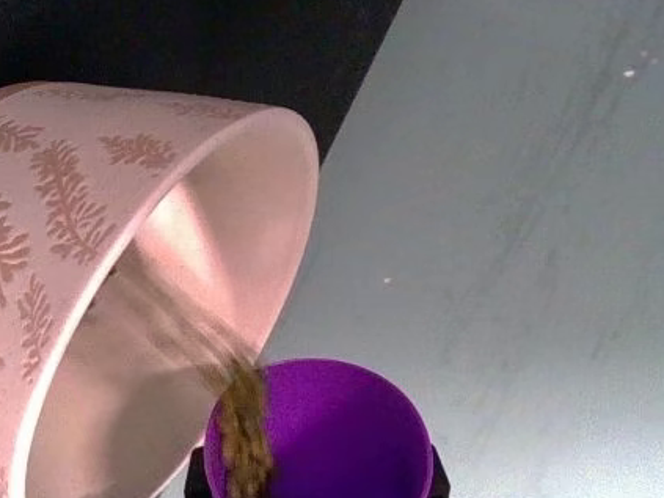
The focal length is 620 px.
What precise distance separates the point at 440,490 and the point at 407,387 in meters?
0.592

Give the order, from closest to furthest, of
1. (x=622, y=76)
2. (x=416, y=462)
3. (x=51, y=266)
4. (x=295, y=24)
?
(x=51, y=266), (x=416, y=462), (x=295, y=24), (x=622, y=76)

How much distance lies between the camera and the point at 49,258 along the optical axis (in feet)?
0.393

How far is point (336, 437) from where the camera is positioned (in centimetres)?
16.8

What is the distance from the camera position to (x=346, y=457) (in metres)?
0.169

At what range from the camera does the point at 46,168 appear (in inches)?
5.21

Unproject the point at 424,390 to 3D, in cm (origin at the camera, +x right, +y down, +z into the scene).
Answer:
(10.5, 16.2, 72.6)

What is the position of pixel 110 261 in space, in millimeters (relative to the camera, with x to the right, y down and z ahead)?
(-43, 2, 117)

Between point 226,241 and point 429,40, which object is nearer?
point 226,241

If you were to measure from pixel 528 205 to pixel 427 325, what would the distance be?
17.9 centimetres

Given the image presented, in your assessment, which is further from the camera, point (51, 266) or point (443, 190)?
point (443, 190)

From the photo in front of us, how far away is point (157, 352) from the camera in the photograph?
230 mm

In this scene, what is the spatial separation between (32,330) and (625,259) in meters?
0.695

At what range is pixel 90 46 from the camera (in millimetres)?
195

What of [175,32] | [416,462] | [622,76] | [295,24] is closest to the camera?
[416,462]

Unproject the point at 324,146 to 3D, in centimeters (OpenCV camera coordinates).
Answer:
(-0.6, -7.3, 44.3)

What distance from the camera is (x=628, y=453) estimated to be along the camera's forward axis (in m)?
0.683

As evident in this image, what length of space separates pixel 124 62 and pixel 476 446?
619 millimetres

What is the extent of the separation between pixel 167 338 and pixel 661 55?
692mm

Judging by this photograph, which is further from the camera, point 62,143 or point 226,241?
point 226,241

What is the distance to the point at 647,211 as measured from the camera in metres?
0.703

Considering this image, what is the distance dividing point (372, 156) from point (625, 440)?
1.366ft

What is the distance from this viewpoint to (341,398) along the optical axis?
165 mm
